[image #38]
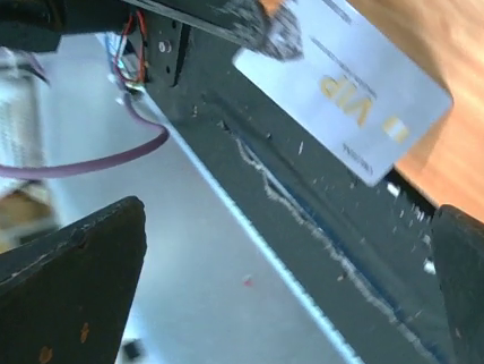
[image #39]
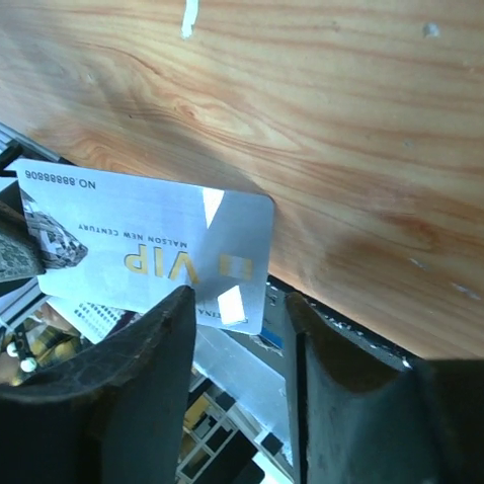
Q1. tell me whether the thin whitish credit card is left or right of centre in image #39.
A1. Left

